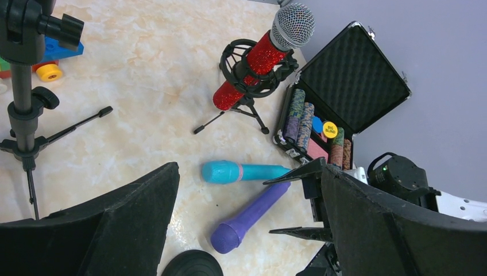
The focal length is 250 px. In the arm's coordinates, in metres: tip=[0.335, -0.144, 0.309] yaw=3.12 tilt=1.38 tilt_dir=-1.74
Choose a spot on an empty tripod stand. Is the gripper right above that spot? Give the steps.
Empty tripod stand: pixel (23, 86)
Where the gripper would land: (127, 223)
Gap right in the image ≈ -0.128 m
Gap up in the image ≈ 0.057 m
Image right, in the arm's axes = (cos(yaw), sin(yaw)) = (cos(3.12), sin(3.12)) = (-1.000, 0.022)
Image up, in the arm's axes = (-sin(yaw), cos(yaw)) = (-0.022, -1.000)
Move = gap right × image right + gap up × image up = -0.128 × (-1.000, 0.022) + 0.057 × (-0.022, -1.000) = (0.127, -0.060) m
Target = tip + move = (0.335, -0.144) + (0.127, -0.060) = (0.462, -0.204) m
Length of the move = √(0.127² + (-0.060)²) = 0.140 m
Lined up (within 0.02 m)? 0.140 ≥ 0.02, so no
